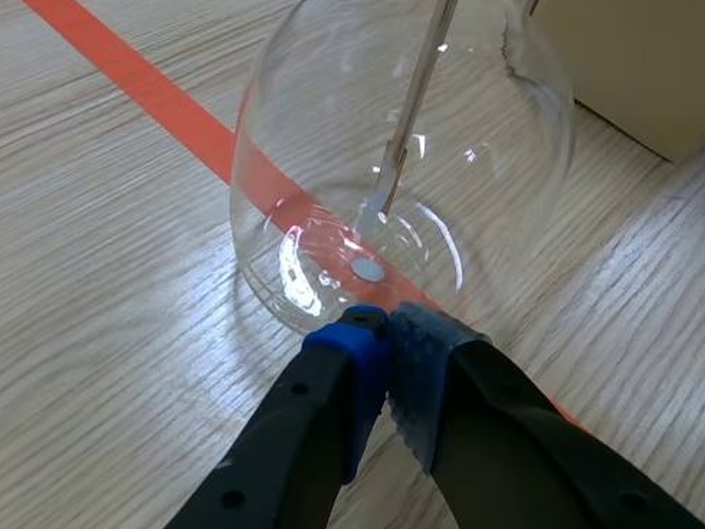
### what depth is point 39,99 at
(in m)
0.230 meters.

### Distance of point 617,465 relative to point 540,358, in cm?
12.8 centimeters.

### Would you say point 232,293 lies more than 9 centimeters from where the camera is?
Yes.

